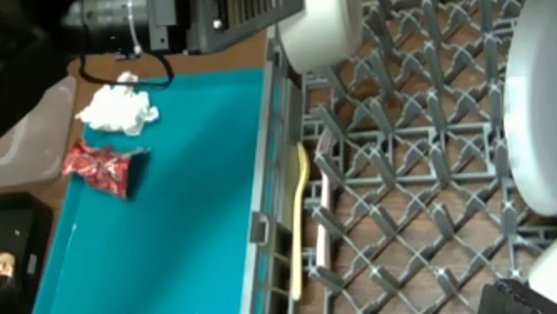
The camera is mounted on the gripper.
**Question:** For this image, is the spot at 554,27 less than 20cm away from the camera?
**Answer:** no

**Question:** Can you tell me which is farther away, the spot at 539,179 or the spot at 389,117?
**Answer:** Of the spot at 539,179 and the spot at 389,117, the one with the larger depth is the spot at 389,117.

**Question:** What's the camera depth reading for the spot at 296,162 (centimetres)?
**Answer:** The spot at 296,162 has a depth from the camera of 57.8cm.

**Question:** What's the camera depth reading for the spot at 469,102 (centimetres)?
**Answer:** The range from the camera to the spot at 469,102 is 55.2cm.

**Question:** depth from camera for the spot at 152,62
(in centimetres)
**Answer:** From the viewpoint of this photo, the spot at 152,62 is 76.6cm away.

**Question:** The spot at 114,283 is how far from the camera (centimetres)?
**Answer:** The distance from the camera to the spot at 114,283 is 65.2cm.

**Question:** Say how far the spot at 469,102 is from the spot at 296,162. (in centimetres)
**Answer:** The estimated distance from the spot at 296,162 to the spot at 469,102 is 18.6cm.

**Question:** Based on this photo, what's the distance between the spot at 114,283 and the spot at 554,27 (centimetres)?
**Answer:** The 3D distance between the spot at 114,283 and the spot at 554,27 comes to 53.7cm.

